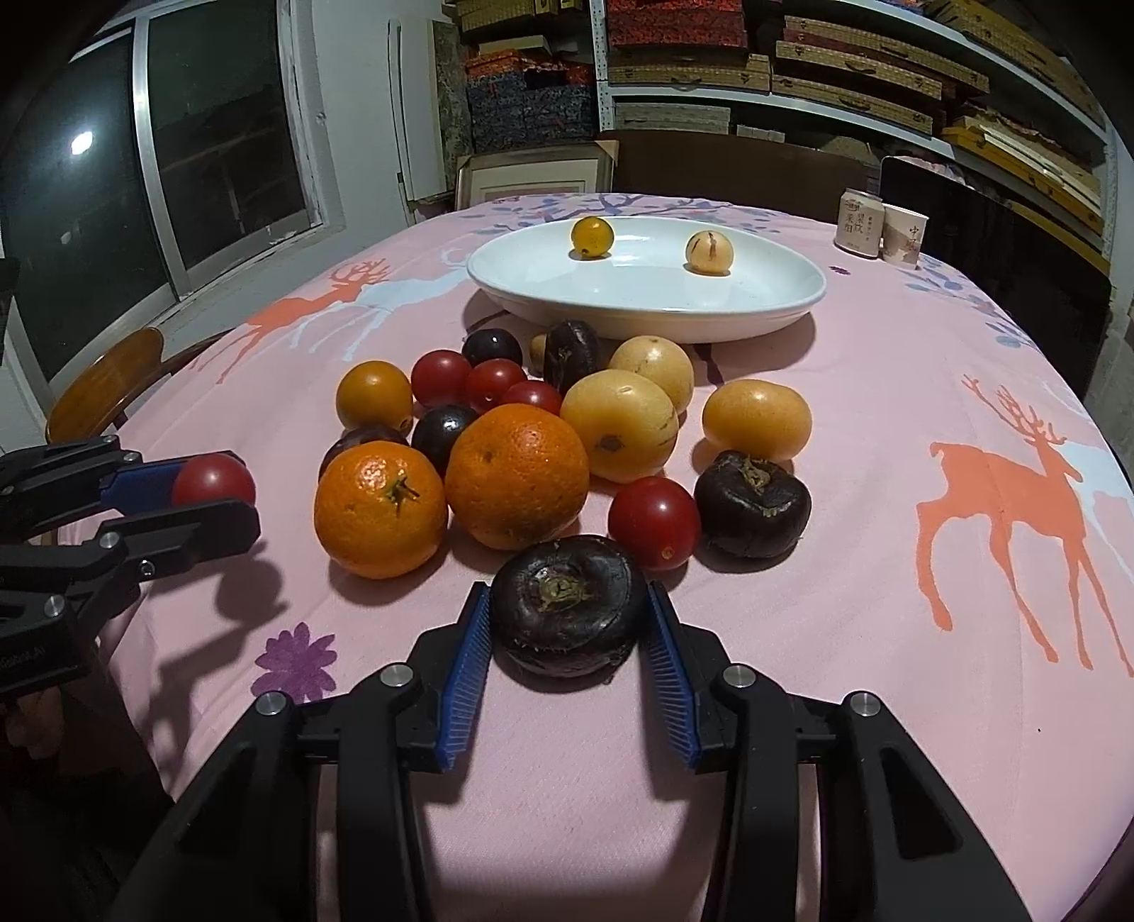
the white plate vs the dark wrinkled fruit @ (568, 600) nearer: the dark wrinkled fruit
measured distance the dark wrinkled fruit @ (568, 600) to the white plate @ (639, 289): 25.3 cm
the dark wrinkled fruit @ (568, 600)_width: 4.0 cm
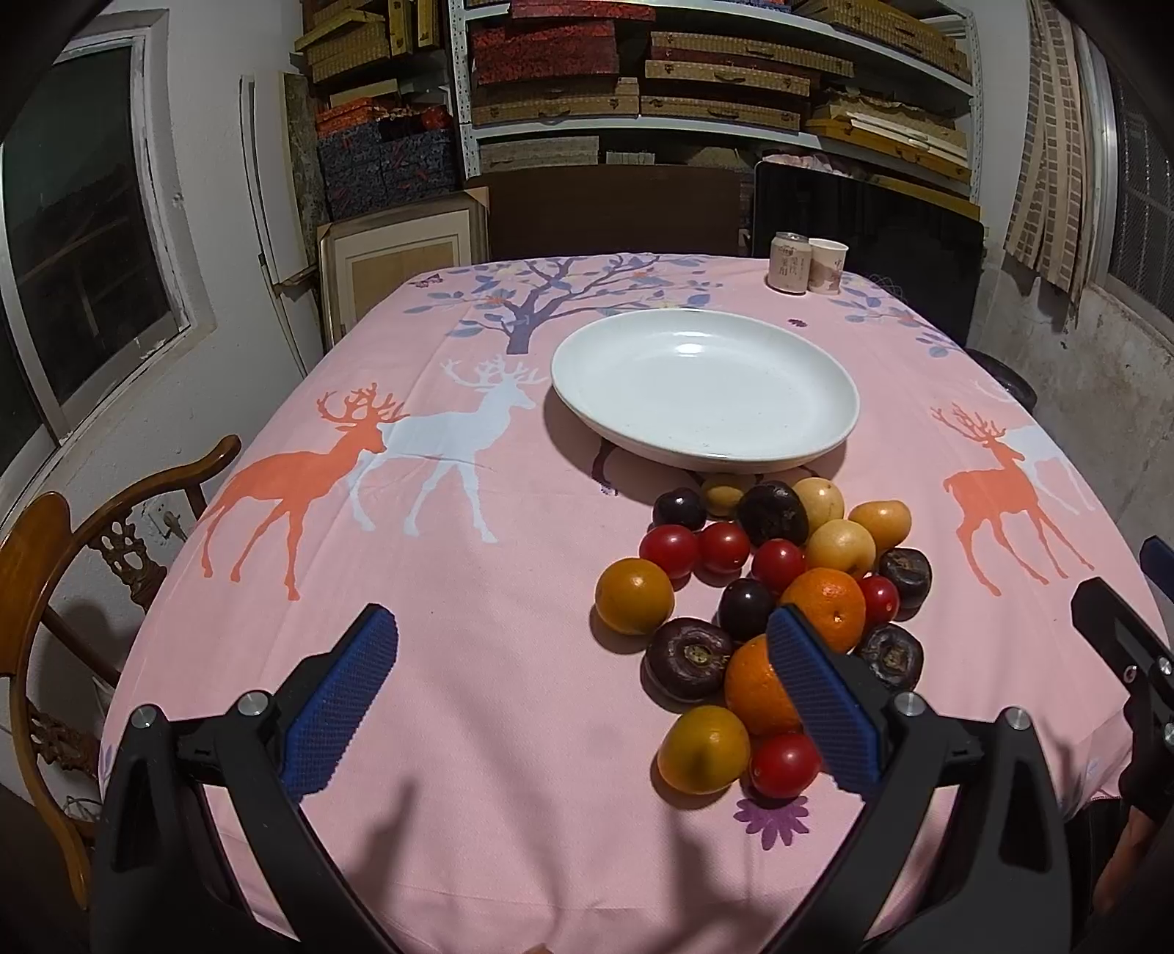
the white plate vs the orange-yellow round fruit @ (633, 591) nearer: the orange-yellow round fruit
measured distance the orange-yellow round fruit @ (633, 591) to the white plate @ (690, 389): 22.7 cm
the orange-yellow round fruit @ (633, 591)_width: 3.7 cm
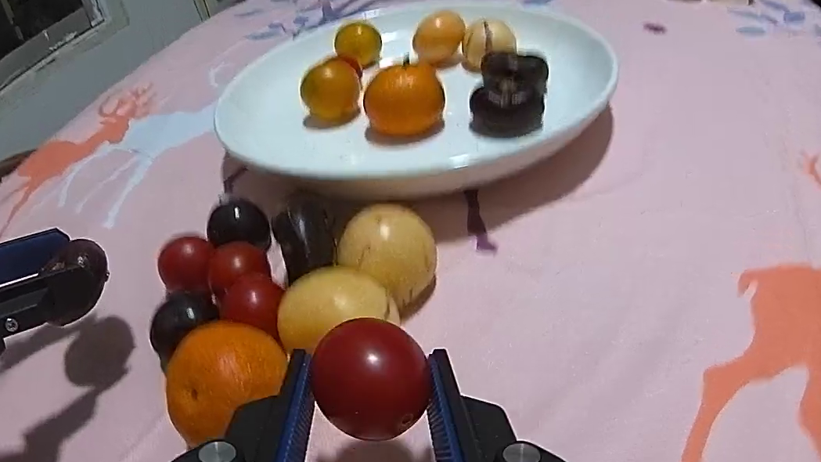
the round yellow-orange fruit @ (226, 364) vs the white oval plate nearer: the round yellow-orange fruit
measured distance the white oval plate @ (261, 113) to the round yellow-orange fruit @ (226, 364): 22.0 cm
the red tomato @ (369, 374)_width: 3.0 cm
